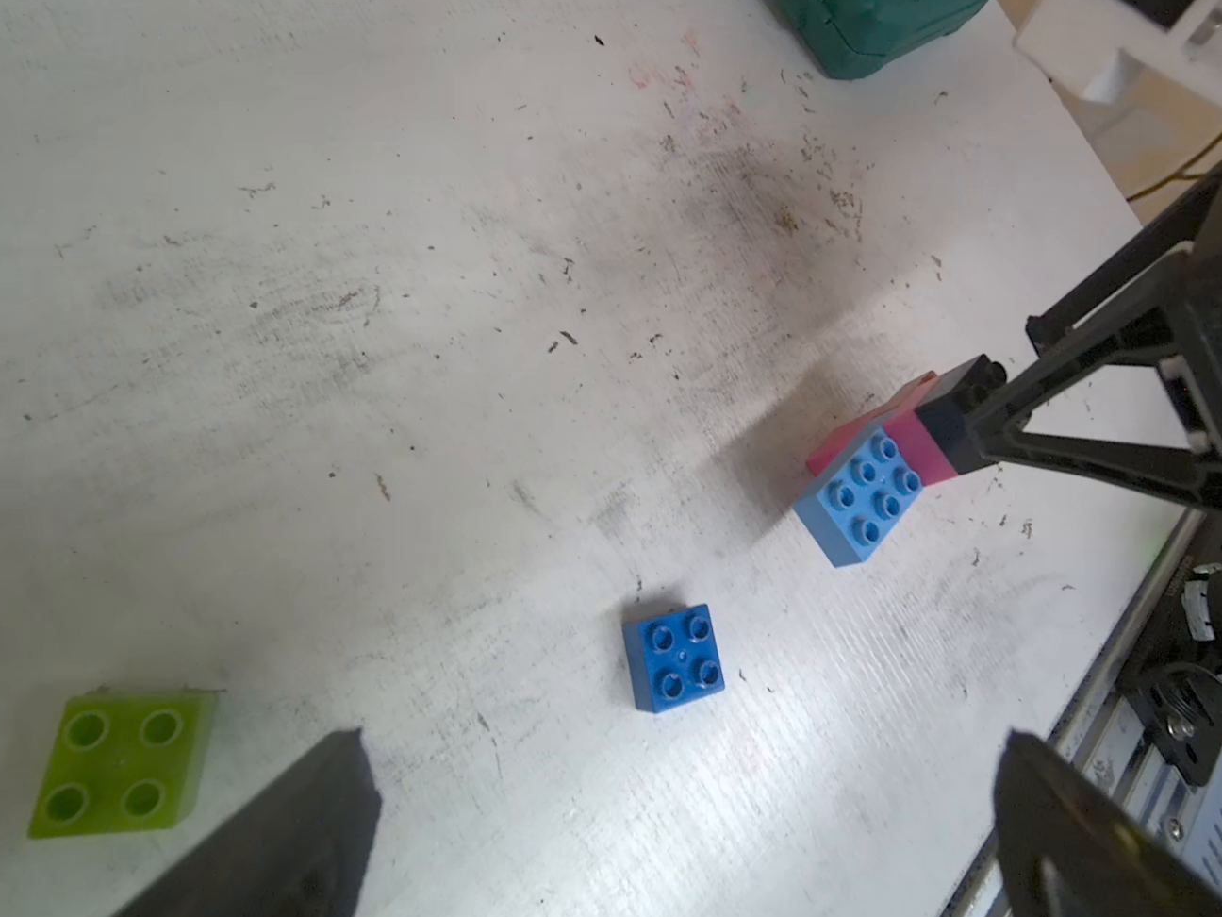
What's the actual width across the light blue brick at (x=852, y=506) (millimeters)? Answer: Best guess: 36 mm.
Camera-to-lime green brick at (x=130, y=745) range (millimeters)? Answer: That's 170 mm.
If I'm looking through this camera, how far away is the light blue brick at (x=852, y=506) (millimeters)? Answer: I'd say 250 mm.
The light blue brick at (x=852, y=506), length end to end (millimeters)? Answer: around 51 mm
